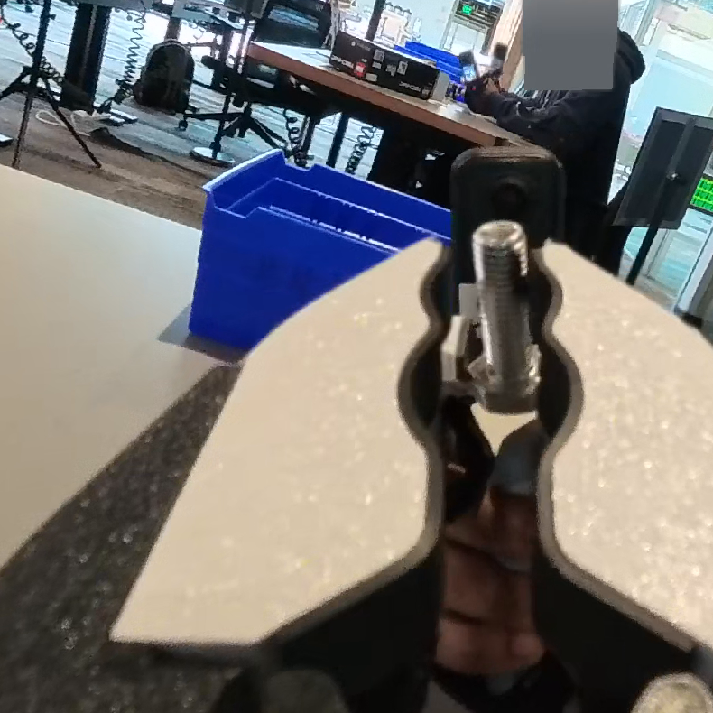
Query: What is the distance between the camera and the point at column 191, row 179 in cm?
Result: 365.1 cm
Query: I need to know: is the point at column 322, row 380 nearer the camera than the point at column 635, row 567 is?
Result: nope
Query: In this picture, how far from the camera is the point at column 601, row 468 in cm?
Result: 7.8 cm
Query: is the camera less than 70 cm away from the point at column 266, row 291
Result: yep
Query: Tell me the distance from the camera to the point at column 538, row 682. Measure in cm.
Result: 22.9 cm
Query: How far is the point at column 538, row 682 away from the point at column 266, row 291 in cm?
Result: 32.8 cm
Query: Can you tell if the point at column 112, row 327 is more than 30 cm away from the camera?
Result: yep
